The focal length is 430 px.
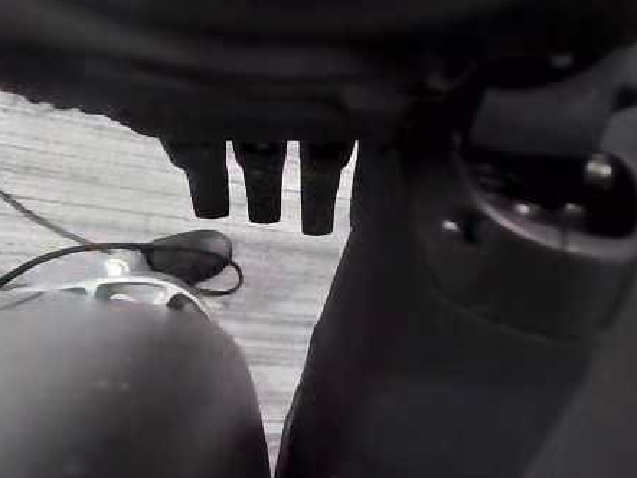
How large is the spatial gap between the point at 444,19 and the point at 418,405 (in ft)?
0.179

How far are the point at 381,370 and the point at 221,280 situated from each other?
0.592m

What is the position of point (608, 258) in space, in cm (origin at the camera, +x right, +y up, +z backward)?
(3.3, -0.2, -4.9)

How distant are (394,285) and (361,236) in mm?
11

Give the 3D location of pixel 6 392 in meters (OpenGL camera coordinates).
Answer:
(-0.047, -0.023, -0.067)

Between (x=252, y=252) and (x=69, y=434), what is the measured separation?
59.2 cm

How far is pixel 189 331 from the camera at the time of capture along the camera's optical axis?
0.097 meters

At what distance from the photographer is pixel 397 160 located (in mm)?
60

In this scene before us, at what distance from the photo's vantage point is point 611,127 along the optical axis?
0.346 metres

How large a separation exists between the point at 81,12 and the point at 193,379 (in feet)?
0.217

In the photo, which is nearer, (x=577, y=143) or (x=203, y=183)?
(x=577, y=143)

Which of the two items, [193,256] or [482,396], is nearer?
[482,396]

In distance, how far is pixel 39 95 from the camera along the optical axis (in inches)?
2.57

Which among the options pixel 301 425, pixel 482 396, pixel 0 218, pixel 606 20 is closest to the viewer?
pixel 606 20

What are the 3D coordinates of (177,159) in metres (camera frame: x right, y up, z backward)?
(-0.041, 0.023, -0.125)

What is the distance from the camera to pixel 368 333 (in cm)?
6.8

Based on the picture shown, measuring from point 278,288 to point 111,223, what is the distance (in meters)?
0.257

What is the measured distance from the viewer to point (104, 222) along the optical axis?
609mm

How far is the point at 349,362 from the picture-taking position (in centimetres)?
7.2

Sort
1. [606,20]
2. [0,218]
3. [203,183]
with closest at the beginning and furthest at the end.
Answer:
[606,20], [203,183], [0,218]

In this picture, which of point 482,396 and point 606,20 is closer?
point 606,20

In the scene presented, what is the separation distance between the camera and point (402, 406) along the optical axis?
0.069 meters

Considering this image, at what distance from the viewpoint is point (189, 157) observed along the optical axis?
0.120 metres
